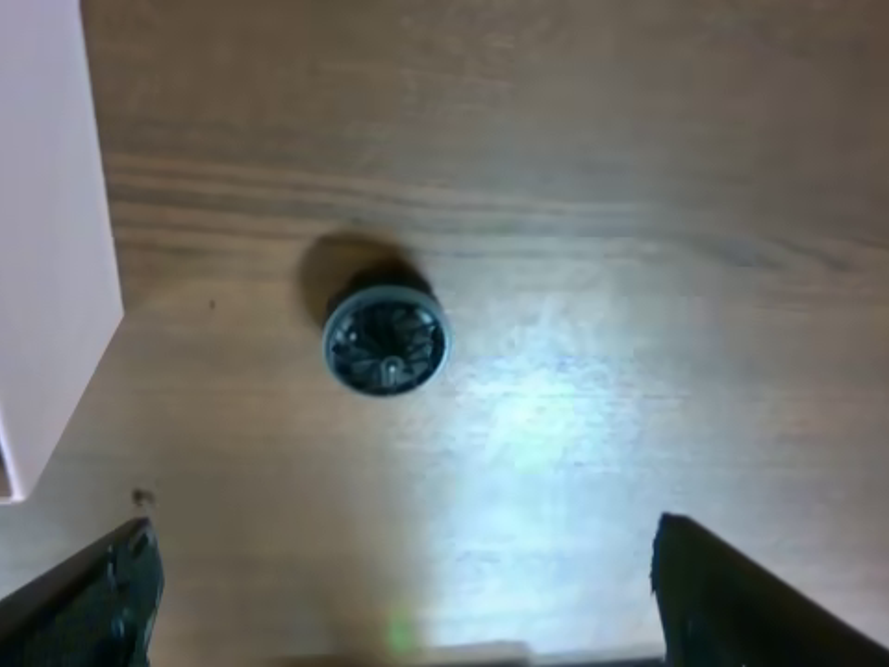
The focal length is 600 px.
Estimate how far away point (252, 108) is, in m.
0.212
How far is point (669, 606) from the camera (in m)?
0.080
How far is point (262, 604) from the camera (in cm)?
34.7
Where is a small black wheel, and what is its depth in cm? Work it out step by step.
Pixel: (386, 334)
Edges: (323, 339), (450, 339)
Apparent span = 450 - 323 = 127 px
Actual span ≈ 5.1 cm
Depth = focal length * actual span / apparent span = 600 * 5.1 / 127 = 24.1 cm
